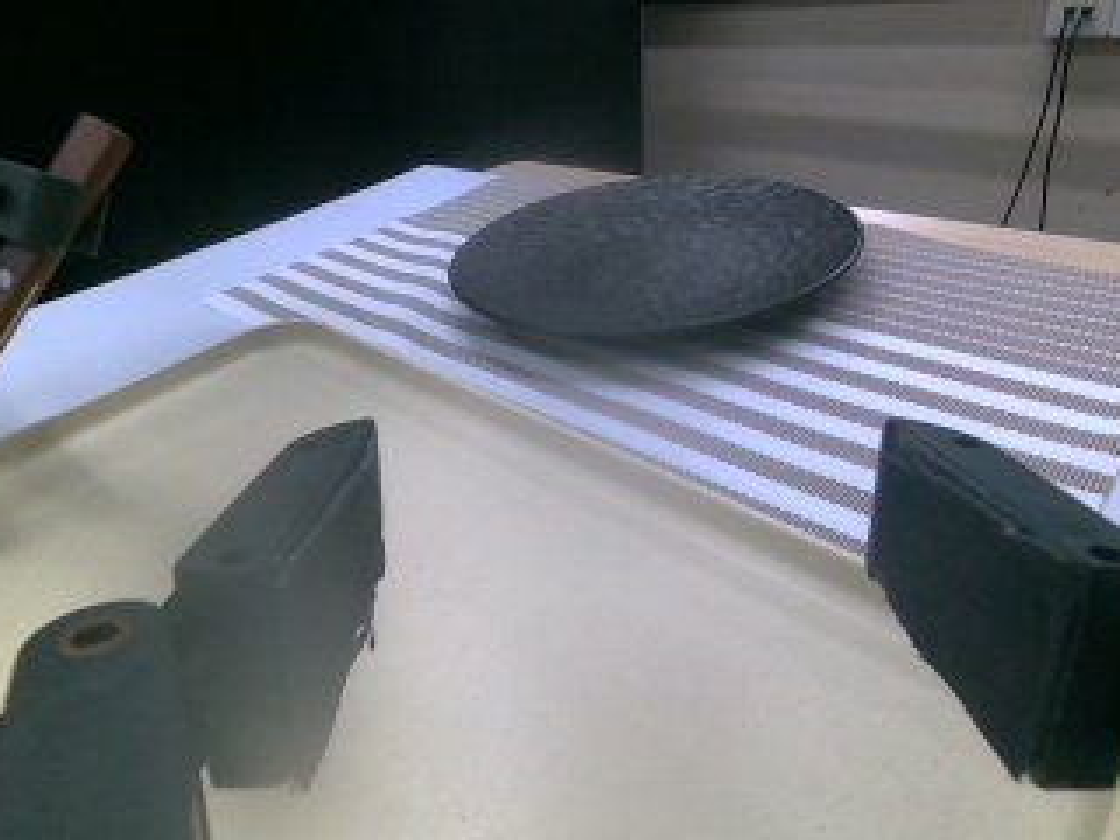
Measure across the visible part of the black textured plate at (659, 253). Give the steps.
True size ≈ 20.1 cm
Opposite edges: (452, 289), (859, 221)
Apparent size = √((859 − 452)² + (289 − 221)²) = 413 px
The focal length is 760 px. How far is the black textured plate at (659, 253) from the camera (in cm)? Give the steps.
Distance = focal length × true size ÷ apparent size = 760 × 20.1 ÷ 413 = 37.0 cm
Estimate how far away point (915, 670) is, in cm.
18.3
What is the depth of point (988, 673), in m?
0.077
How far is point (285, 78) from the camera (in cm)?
84.3
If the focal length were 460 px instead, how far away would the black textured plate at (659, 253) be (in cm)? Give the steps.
Distance = focal length × true size ÷ apparent size = 460 × 20.1 ÷ 413 = 22.4 cm
